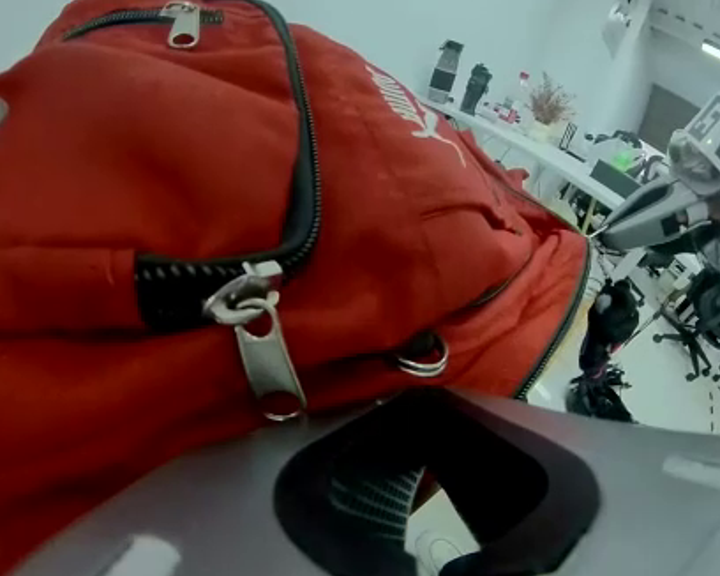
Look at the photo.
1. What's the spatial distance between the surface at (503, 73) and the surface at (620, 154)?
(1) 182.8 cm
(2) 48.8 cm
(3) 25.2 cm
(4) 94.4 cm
(4)
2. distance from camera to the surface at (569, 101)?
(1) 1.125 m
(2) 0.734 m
(2)
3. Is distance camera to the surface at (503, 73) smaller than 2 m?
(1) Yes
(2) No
(1)
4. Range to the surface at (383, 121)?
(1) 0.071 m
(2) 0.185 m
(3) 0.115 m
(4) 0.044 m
(3)
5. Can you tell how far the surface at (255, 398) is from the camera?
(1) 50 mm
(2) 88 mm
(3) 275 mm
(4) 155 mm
(2)
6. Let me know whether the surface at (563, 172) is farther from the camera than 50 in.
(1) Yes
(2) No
(2)
